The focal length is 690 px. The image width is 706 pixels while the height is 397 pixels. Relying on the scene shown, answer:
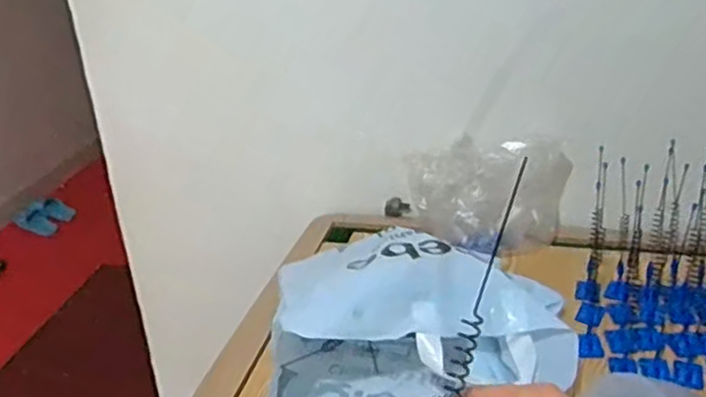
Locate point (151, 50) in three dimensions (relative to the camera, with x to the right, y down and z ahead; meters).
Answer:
(-0.400, -0.294, 1.393)

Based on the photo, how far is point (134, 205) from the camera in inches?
58.45

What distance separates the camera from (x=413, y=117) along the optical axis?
1.310 meters

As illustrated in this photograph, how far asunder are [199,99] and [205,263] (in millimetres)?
339

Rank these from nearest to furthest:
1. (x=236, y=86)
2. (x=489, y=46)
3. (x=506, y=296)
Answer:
(x=506, y=296) < (x=489, y=46) < (x=236, y=86)

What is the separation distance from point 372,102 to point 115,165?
56.5 centimetres

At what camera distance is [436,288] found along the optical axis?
0.791 meters

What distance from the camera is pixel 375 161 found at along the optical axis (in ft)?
4.372

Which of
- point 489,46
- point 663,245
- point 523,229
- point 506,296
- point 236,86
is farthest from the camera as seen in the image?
point 236,86

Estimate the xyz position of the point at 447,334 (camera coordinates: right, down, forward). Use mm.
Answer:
(106, 152, 774)

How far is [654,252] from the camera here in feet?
3.175

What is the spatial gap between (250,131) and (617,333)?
82.5 cm

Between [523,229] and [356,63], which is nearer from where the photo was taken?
[523,229]

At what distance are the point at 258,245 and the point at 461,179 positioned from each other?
19.31 inches

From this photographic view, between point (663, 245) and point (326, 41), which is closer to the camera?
point (663, 245)

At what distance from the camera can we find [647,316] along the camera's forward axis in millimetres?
938

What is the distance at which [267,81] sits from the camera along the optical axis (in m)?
1.398

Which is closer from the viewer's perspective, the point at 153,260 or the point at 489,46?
the point at 489,46

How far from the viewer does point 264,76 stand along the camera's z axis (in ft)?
4.589

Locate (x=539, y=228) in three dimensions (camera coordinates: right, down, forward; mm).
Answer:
(309, 49, 1133)

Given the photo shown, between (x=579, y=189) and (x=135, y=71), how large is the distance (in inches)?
35.26

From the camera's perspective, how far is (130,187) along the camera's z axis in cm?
148.0

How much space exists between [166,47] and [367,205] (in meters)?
0.508
